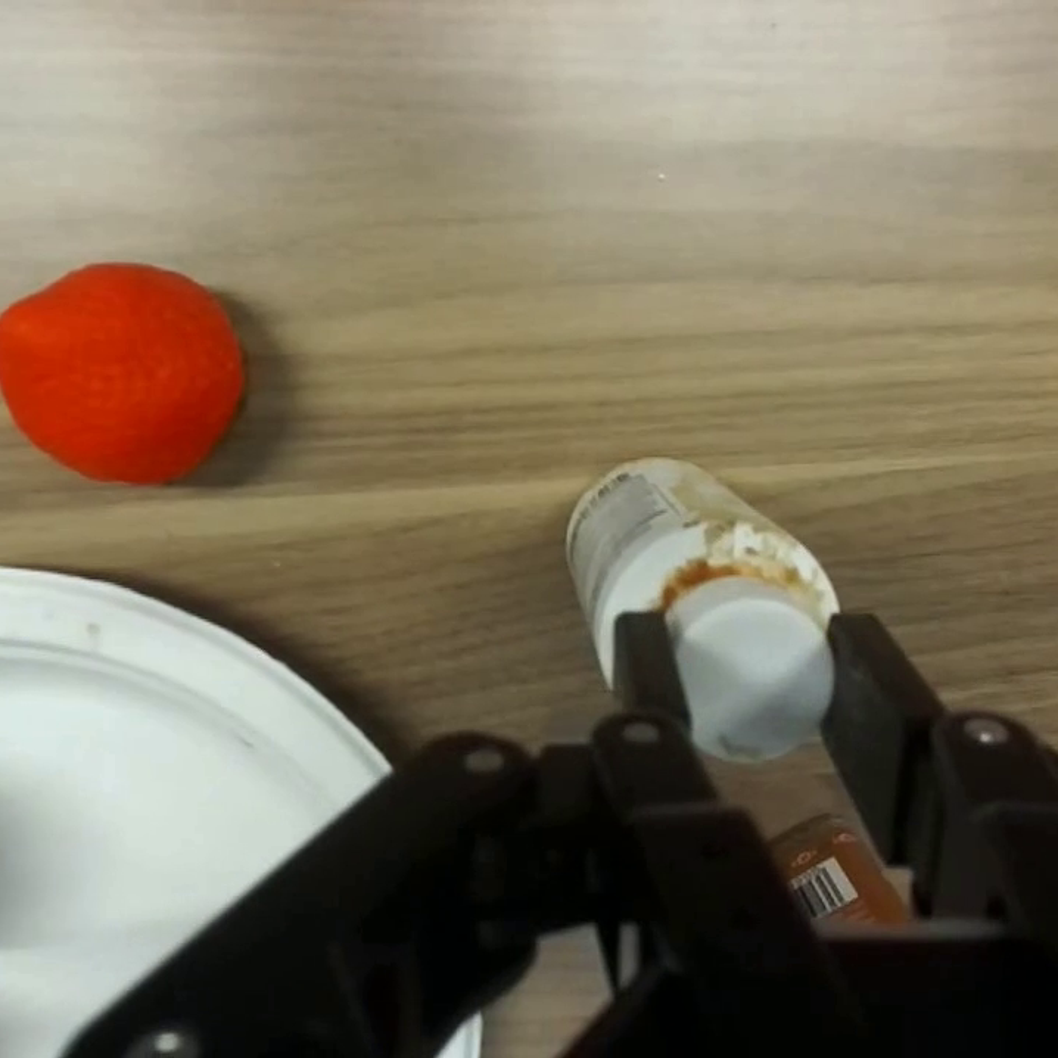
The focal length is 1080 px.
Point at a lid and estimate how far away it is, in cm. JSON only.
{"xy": [750, 643], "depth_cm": 16.4}
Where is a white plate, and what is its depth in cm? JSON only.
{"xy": [142, 756], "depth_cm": 26.1}
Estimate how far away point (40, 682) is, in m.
0.254
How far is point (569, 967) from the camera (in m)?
0.283
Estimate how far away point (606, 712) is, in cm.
26.8
